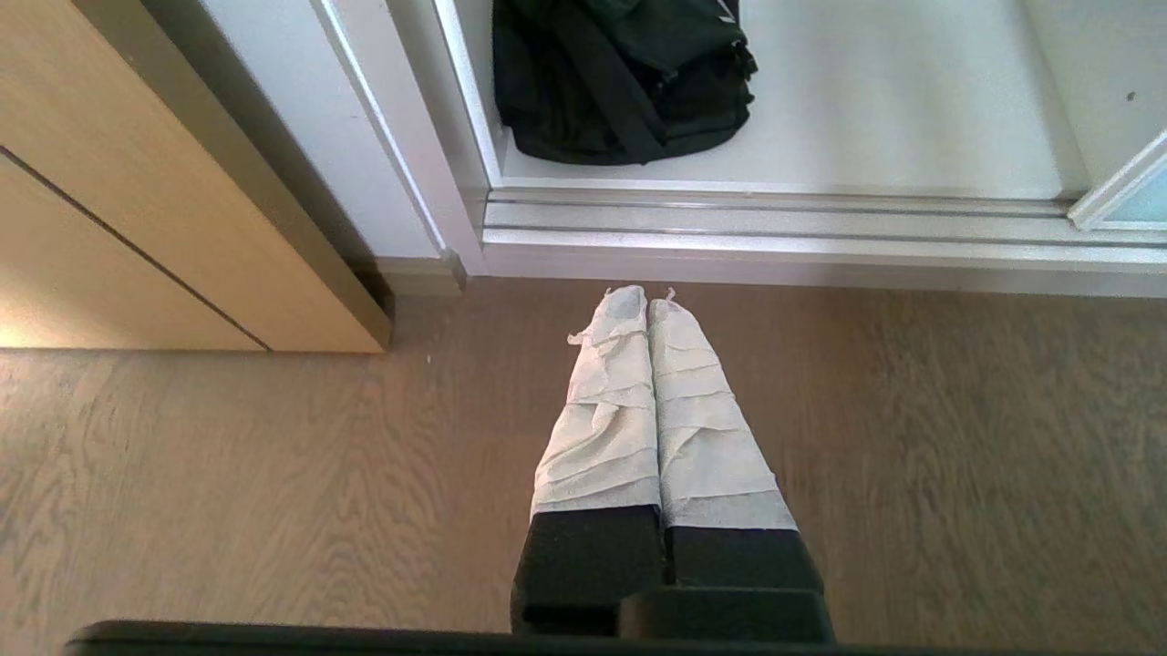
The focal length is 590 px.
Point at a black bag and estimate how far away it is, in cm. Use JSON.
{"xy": [622, 71], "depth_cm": 70.6}
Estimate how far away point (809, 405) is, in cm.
74.0
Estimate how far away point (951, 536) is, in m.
0.668
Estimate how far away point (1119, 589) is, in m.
0.638
